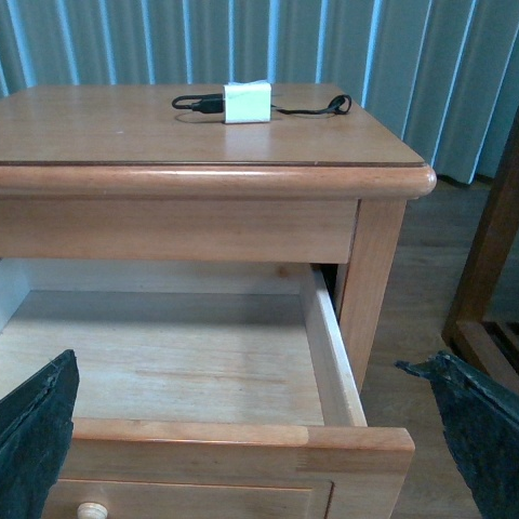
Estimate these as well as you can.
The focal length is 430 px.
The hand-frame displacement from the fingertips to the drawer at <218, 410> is 0.2 cm to the left, 22.9 cm down and 18.7 cm forward.
